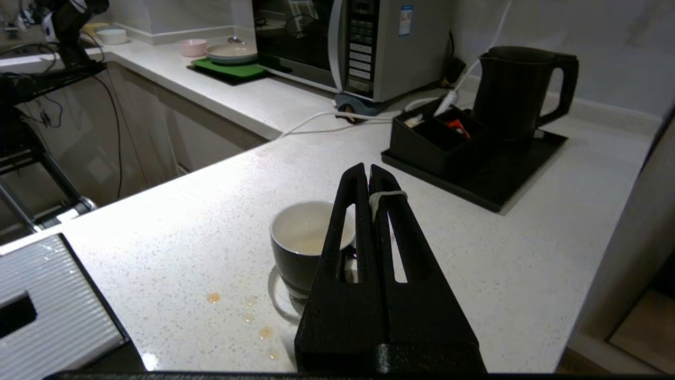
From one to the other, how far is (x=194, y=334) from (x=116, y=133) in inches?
60.25

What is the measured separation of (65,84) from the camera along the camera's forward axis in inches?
48.27

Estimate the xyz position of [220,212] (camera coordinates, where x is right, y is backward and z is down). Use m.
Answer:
(-0.185, -0.531, 0.025)

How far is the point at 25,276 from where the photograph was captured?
0.227 meters

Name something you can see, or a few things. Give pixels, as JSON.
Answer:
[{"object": "white string", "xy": [374, 200]}]

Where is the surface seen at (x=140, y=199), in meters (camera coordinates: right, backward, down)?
(-0.324, -0.554, 0.005)

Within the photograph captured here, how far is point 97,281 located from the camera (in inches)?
16.72

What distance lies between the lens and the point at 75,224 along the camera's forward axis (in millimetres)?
502

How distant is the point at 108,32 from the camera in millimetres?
1488

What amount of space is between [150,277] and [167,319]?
7.3 centimetres

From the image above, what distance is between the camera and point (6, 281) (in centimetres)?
22.3

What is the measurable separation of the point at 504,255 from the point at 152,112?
1.435m

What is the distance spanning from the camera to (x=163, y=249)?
0.466 meters

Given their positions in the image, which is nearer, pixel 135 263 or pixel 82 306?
pixel 82 306

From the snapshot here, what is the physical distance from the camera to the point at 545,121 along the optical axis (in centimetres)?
70.0

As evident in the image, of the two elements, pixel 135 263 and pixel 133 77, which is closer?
pixel 135 263

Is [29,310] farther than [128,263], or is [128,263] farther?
[128,263]

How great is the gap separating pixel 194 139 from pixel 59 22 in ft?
1.826
